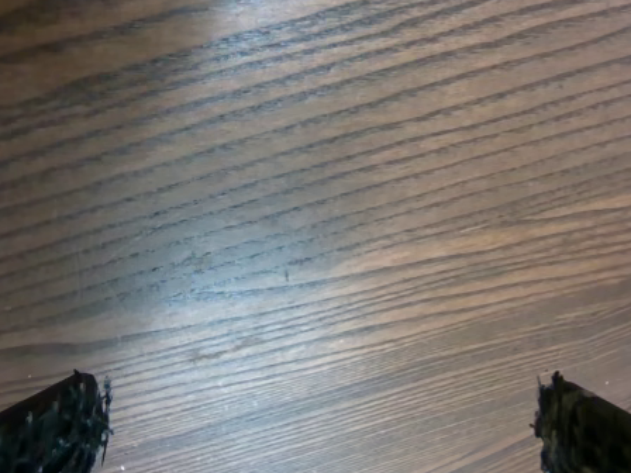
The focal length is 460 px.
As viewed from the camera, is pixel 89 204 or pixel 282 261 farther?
pixel 282 261

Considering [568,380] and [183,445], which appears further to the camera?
[568,380]

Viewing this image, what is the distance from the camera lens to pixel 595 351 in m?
0.266

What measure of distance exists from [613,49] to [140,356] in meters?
0.217

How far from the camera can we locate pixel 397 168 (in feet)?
0.557

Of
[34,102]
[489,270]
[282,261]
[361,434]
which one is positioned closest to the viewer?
[34,102]

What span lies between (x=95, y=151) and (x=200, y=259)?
0.165ft

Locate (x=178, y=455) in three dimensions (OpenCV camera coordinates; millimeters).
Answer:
(-63, 101, 212)

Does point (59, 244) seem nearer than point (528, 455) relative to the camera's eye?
Yes

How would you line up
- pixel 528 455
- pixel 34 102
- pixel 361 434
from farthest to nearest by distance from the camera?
1. pixel 528 455
2. pixel 361 434
3. pixel 34 102

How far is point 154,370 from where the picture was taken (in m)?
0.185

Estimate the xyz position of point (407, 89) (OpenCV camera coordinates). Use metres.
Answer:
(0.032, -0.050, 0.156)

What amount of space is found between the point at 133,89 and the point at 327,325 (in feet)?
0.390

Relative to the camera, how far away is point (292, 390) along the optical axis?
21.2 cm

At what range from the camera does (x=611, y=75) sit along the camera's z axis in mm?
175

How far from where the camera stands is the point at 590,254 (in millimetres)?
223

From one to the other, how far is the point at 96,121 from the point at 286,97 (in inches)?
2.25

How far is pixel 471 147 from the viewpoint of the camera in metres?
0.174

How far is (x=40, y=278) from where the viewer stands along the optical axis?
0.505 ft

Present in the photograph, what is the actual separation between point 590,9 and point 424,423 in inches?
8.34

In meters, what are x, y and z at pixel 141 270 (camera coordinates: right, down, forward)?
(-0.061, 0.012, 0.162)

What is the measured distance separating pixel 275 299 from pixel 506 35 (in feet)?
0.421

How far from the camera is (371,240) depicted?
0.182m
